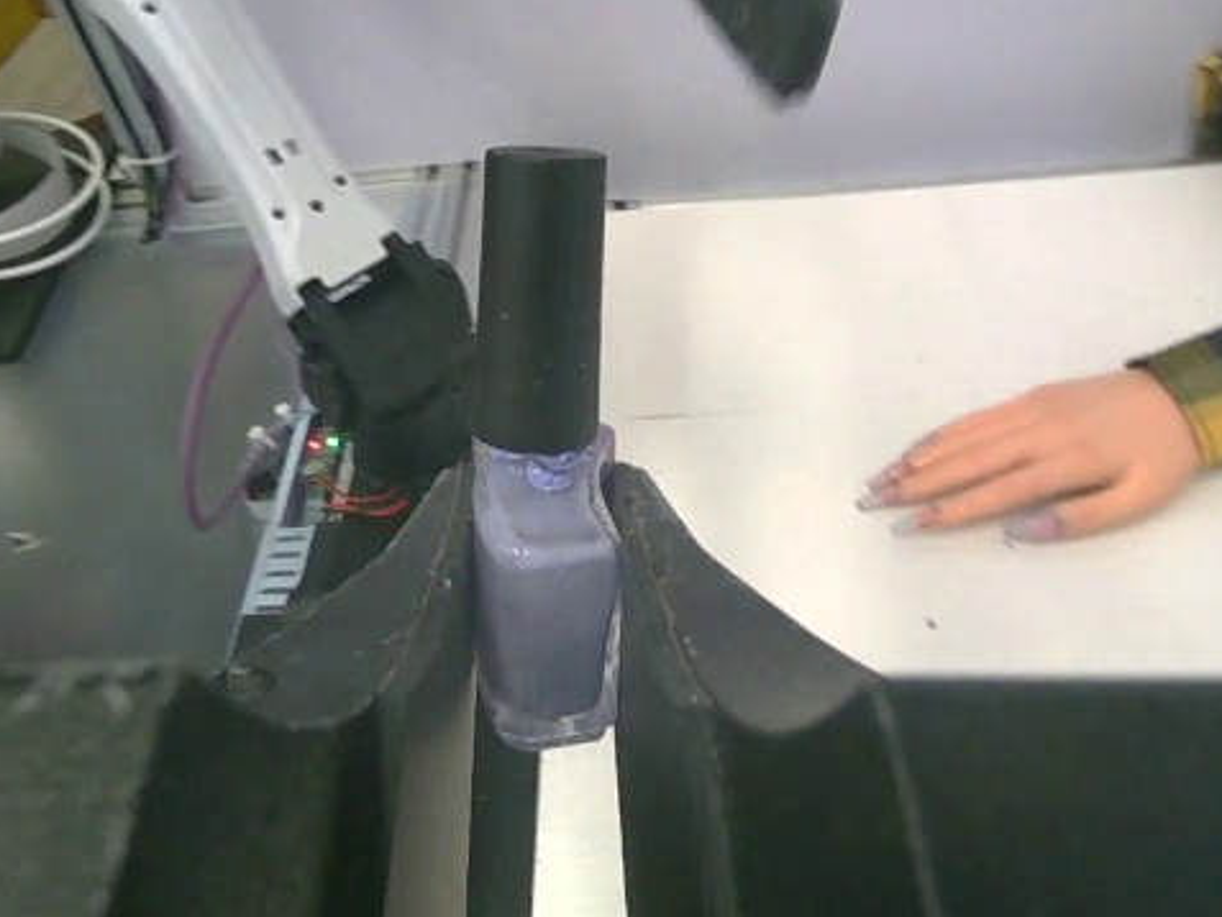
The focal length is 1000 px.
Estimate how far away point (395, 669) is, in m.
0.077
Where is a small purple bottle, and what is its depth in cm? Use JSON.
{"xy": [546, 608], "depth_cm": 11.4}
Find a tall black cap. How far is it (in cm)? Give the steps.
Position in the image: (544, 300)
Opposite edges: (533, 451), (544, 149)
Apparent size = √((544 - 533)² + (451 - 149)²) = 302 px
Physical size ≈ 3.4 cm
Distance = focal length × physical size / apparent size = 1000 × 3.4 / 302 = 11.3 cm
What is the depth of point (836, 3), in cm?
10.9
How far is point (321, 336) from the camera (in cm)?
47.1
